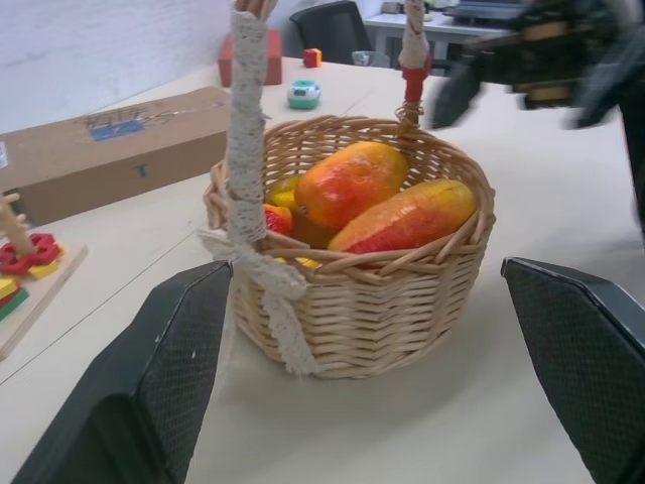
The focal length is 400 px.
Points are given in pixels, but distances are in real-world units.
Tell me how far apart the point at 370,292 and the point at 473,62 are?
16.7 cm

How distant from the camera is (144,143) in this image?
1.532ft

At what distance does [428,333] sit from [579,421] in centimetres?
16.5

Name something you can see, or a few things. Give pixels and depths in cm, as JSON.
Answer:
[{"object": "wicker basket", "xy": [373, 304], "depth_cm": 20.5}]

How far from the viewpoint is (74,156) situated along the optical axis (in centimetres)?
44.7

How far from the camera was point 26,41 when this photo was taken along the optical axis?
58.2 cm

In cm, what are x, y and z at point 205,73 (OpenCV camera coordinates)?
(-24.9, -36.6, 84.7)

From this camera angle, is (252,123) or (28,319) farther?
(28,319)

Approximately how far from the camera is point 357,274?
0.626ft

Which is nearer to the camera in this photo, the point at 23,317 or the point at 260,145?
the point at 260,145

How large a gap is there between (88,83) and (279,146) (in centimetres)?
54.1

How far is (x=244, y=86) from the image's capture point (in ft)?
0.510

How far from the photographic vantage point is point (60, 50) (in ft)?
2.048

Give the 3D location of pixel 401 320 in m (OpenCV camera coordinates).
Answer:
(0.043, 0.041, 0.217)

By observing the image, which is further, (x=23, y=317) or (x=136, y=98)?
(x=136, y=98)

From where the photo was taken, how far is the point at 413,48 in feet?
0.861

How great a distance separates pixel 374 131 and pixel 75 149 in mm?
355

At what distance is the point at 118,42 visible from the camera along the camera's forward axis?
69.9cm
